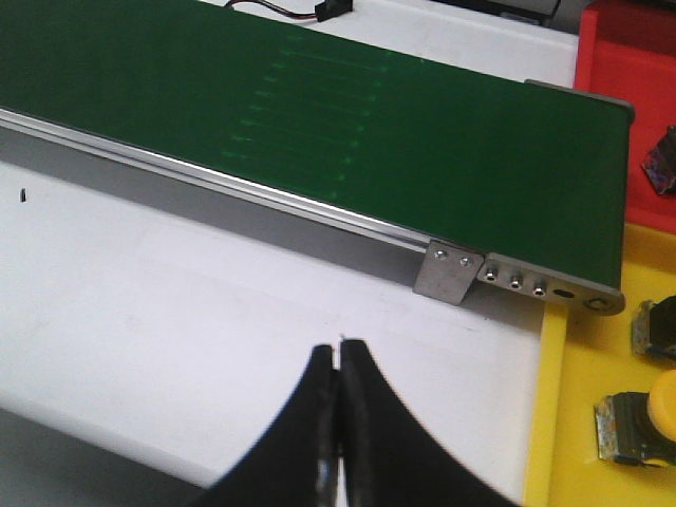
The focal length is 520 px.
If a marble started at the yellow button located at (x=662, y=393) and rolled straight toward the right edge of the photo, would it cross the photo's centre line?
no
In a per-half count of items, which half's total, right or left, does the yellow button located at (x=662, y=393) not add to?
left
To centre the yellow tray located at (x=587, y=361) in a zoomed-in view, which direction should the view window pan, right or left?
right
